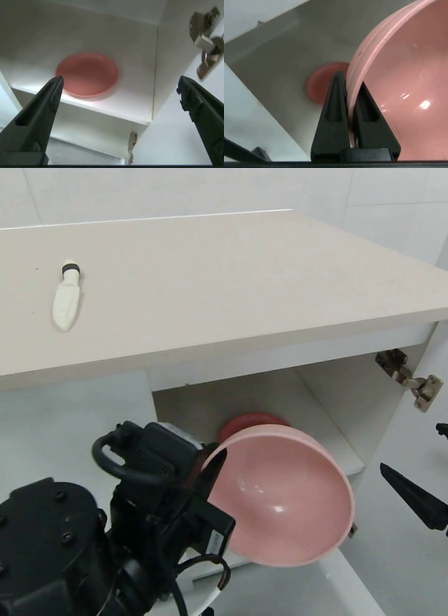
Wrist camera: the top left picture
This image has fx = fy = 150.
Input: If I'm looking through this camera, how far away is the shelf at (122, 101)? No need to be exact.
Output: 36 cm
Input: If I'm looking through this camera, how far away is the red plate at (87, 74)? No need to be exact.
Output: 39 cm
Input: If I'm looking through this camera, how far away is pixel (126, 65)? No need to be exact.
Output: 43 cm
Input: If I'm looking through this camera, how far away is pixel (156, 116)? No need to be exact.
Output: 32 cm
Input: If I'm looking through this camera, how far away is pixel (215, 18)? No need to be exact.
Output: 16 cm
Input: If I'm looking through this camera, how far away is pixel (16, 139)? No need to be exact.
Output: 7 cm
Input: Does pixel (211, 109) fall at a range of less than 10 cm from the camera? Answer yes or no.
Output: Yes
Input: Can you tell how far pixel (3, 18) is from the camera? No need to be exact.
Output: 54 cm
